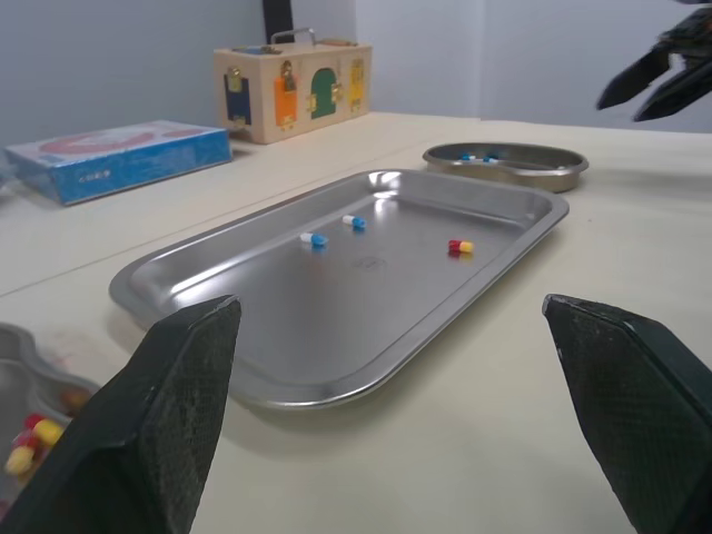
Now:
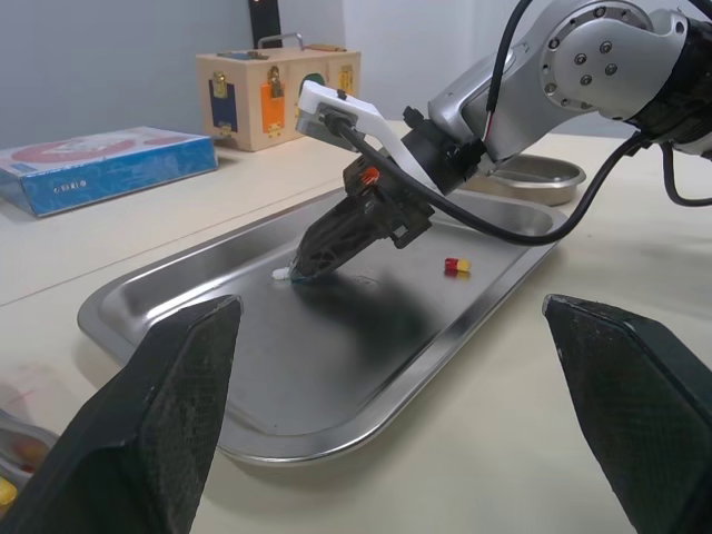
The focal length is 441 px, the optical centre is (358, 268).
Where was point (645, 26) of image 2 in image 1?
moved
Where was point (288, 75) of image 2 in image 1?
[301, 69]
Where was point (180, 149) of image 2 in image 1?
[197, 141]
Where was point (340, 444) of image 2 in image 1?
[343, 393]
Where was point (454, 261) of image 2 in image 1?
[457, 243]
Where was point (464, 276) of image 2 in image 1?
[467, 256]
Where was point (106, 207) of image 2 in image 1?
[127, 196]
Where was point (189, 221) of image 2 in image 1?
[206, 208]
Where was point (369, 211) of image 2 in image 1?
moved
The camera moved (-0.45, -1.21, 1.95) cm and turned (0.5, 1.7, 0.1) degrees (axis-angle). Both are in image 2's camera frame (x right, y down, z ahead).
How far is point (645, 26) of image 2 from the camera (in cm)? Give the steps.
Same point in image 1: it moved, so can't triangulate
Depth ≈ 22.0 cm
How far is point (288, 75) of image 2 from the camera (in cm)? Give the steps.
Same point in image 1: (301, 69)
Lens distortion: small
Without the rotation = (301, 69) rotated by (-0.5, -1.7, -0.1) degrees = (288, 73)
Parallax in y = 73 - 75 = -2 px, too small to triangulate
Depth ≈ 68.4 cm
